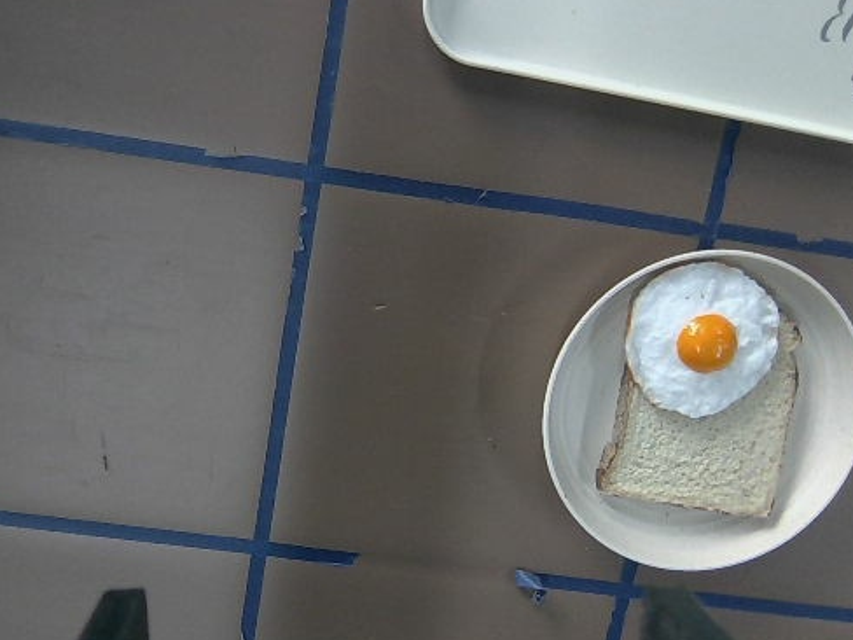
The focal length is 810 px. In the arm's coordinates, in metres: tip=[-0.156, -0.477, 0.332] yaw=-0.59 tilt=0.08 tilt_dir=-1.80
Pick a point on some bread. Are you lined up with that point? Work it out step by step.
Bread: pixel (717, 462)
Spot straight below the gripper: (329, 311)
Gap right in the picture ~ 0.236 m
Gap up in the picture ~ -0.094 m
Picture right, in the arm's axes = (cos(yaw), sin(yaw)) = (cos(-0.59), sin(-0.59)) = (0.831, -0.556)
Picture up, in the arm's axes = (-sin(yaw), cos(yaw)) = (0.556, 0.831)
Move = gap right * picture right + gap up * picture up = 0.236 * (0.831, -0.556) + (-0.094) * (0.556, 0.831) = (0.144, -0.209) m
New position = tip + move = (-0.156, -0.477) + (0.144, -0.209) = (-0.012, -0.686) m
Length of the move = sqrt(0.144**2 + (-0.209)**2) = 0.254 m
Lined up (within 0.02 m)? 0.254 >= 0.02, so no
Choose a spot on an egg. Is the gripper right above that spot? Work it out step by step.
Egg: pixel (701, 331)
Spot straight below the gripper: (329, 311)
Gap right in the picture ~ 0.212 m
Gap up in the picture ~ -0.008 m
Picture right, in the arm's axes = (cos(yaw), sin(yaw)) = (cos(-0.59), sin(-0.59)) = (0.831, -0.556)
Picture up, in the arm's axes = (-sin(yaw), cos(yaw)) = (0.556, 0.831)
Move = gap right * picture right + gap up * picture up = 0.212 * (0.831, -0.556) + (-0.008) * (0.556, 0.831) = (0.172, -0.125) m
New position = tip + move = (-0.156, -0.477) + (0.172, -0.125) = (0.016, -0.602) m
Length of the move = sqrt(0.172**2 + (-0.125)**2) = 0.213 m
Lined up (within 0.02 m)? 0.213 >= 0.02, so no
